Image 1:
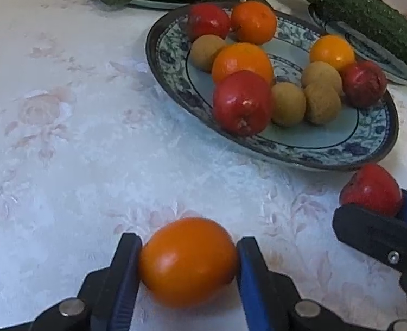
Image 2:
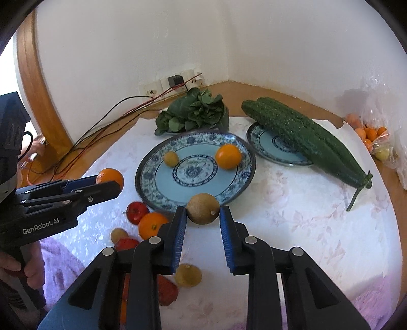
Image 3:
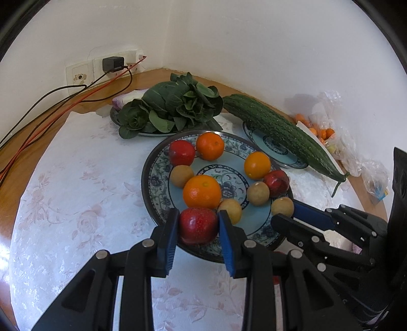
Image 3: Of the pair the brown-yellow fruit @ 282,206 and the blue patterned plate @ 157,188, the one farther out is the blue patterned plate.
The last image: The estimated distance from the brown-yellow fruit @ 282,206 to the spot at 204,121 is 0.17 m.
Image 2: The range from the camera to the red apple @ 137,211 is 0.16 m.
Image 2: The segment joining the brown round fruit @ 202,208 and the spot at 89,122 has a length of 0.59 m.
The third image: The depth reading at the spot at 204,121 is 0.23 m.
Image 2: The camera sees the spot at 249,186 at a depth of 0.20 m.
